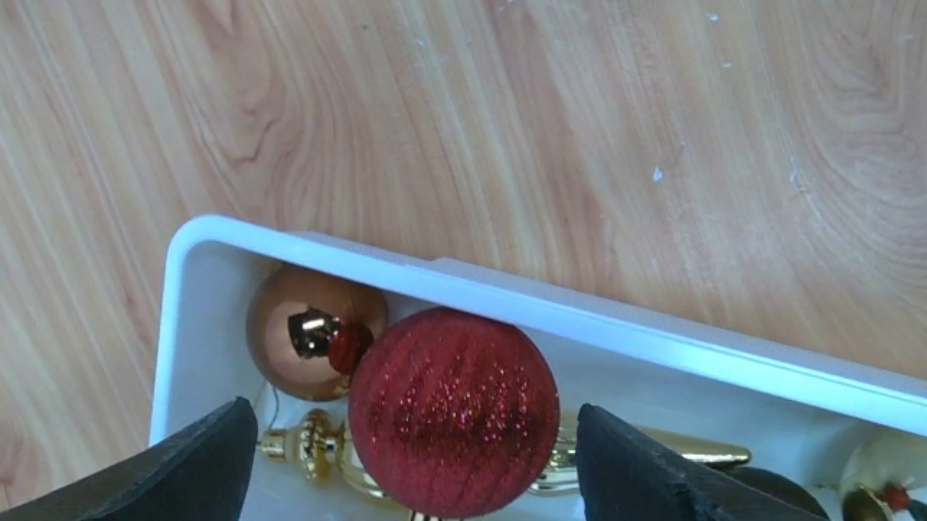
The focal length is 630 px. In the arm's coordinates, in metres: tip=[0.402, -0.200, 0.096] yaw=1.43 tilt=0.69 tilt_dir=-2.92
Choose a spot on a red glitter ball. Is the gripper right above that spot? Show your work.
Red glitter ball: pixel (451, 394)
Where the gripper would land: (420, 406)
Offset right in the picture ≈ 0.008 m
Offset up in the picture ≈ 0.003 m
Picture right, in the arm's axes = (cos(yaw), sin(yaw)) = (cos(1.43), sin(1.43)) = (0.140, 0.990)
Picture up, in the arm's axes = (-sin(yaw), cos(yaw)) = (-0.990, 0.140)
Move = offset right × picture right + offset up × picture up = 0.008 × (0.140, 0.990) + 0.003 × (-0.990, 0.140) = (-0.002, 0.008) m
Goal = tip + move = (0.402, -0.200) + (-0.002, 0.008) = (0.400, -0.192) m
Distance to move = √((-0.002)² + 0.008²) = 0.008 m
Lined up (within 0.02 m)? 0.008 < 0.02, so yes
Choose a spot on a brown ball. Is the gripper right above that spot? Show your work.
Brown ball: pixel (307, 306)
Where the gripper would land: (420, 406)
Offset right in the picture ≈ -0.045 m
Offset up in the picture ≈ 0.016 m
Picture right, in the arm's axes = (cos(yaw), sin(yaw)) = (cos(1.43), sin(1.43)) = (0.140, 0.990)
Picture up, in the arm's axes = (-sin(yaw), cos(yaw)) = (-0.990, 0.140)
Move = offset right × picture right + offset up × picture up = -0.045 × (0.140, 0.990) + 0.016 × (-0.990, 0.140) = (-0.022, -0.042) m
Goal = tip + move = (0.402, -0.200) + (-0.022, -0.042) = (0.380, -0.242) m
Distance to move = √((-0.022)² + (-0.042)²) = 0.047 m
Lined up (within 0.02 m)? 0.047 ≥ 0.02, so no
